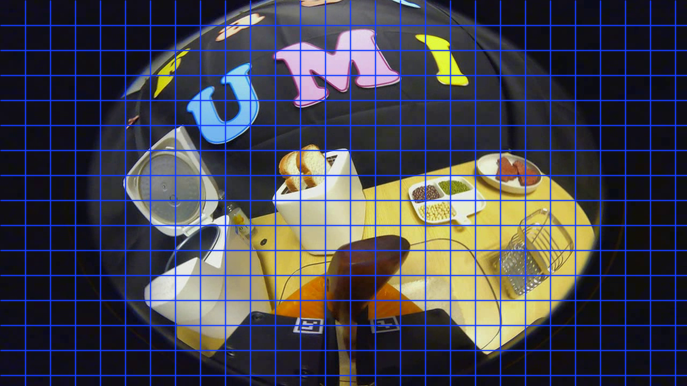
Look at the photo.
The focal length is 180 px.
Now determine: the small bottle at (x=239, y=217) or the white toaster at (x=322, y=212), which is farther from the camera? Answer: It would be the small bottle.
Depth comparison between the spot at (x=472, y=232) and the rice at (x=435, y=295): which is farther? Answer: The spot at (x=472, y=232) is deeper.
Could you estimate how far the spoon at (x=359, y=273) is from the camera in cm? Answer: That's 6.3 cm.
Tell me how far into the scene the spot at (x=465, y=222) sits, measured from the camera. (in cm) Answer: The spot at (x=465, y=222) sits about 25.5 cm away.
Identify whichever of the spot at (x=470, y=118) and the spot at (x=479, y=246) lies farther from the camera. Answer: The spot at (x=470, y=118) is the farther one.
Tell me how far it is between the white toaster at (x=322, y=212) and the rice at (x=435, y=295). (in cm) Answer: That's roughly 21.7 cm.
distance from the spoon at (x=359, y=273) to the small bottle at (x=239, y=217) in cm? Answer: roughly 50.9 cm
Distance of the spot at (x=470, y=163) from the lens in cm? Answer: Approximately 43.2 cm.
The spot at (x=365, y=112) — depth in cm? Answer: The depth is 47.7 cm.
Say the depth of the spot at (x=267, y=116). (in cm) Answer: It's 46.2 cm away.
